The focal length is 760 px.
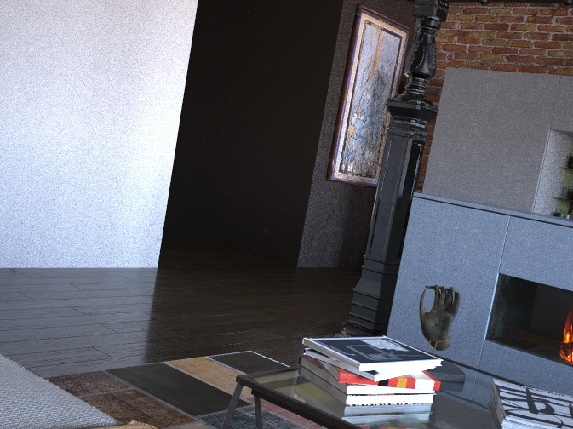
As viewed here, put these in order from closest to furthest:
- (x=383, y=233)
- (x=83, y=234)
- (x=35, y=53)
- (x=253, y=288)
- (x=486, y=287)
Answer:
(x=486, y=287), (x=383, y=233), (x=35, y=53), (x=83, y=234), (x=253, y=288)

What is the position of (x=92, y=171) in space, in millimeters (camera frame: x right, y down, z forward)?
(-1187, -260, 4681)

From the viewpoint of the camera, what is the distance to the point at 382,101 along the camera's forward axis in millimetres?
6752

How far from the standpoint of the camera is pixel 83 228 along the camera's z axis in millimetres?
4698

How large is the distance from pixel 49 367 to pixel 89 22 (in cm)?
243

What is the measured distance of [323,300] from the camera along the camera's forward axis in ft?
16.4

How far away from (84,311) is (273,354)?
0.96 m

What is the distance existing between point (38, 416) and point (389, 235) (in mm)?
2576

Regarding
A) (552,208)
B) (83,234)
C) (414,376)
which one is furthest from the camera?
(552,208)

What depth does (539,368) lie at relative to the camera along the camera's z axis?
9.97 feet

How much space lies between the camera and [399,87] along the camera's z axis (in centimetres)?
701

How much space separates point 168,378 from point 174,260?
2.82 metres

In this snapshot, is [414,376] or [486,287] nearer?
[414,376]

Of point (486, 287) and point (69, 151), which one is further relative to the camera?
point (69, 151)

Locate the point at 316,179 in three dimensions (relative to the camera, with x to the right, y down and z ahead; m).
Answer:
(0.25, -0.29, 6.33)

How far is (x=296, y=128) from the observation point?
6.43 m

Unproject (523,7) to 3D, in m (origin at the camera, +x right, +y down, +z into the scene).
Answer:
(1.98, -1.73, 6.36)

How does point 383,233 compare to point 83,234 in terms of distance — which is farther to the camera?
point 83,234

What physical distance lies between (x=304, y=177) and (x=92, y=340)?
3405mm

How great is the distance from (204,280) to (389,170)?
1.76 m

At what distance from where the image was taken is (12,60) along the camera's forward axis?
165 inches

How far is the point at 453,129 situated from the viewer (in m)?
5.92

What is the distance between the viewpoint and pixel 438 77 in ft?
22.5
